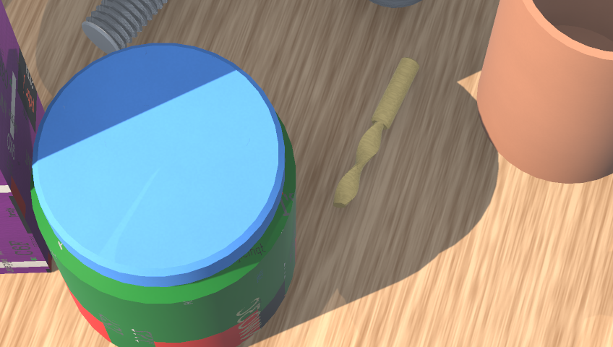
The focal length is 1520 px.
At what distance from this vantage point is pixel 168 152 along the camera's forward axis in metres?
0.490

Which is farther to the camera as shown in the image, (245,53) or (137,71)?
(245,53)

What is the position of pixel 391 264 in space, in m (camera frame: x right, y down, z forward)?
(0.033, 0.035, 0.583)

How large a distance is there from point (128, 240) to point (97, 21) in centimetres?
14.2

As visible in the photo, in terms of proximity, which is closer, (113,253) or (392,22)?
(113,253)

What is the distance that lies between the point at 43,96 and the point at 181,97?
5.05 inches

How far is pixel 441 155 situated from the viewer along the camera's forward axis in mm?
599

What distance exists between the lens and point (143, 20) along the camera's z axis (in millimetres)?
601

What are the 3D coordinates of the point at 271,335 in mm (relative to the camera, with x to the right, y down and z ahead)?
(-13, 61, 572)

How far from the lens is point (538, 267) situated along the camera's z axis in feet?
1.910

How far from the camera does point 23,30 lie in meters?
0.618

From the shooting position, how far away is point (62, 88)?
499 millimetres

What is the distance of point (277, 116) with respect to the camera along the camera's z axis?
51.6 centimetres

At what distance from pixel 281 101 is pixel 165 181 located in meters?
0.130

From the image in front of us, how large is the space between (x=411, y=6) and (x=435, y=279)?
4.60 inches

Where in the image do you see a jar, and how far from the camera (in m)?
[167, 197], 0.484 m

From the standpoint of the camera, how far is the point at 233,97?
0.497 m

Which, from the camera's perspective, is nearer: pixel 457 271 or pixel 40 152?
pixel 40 152
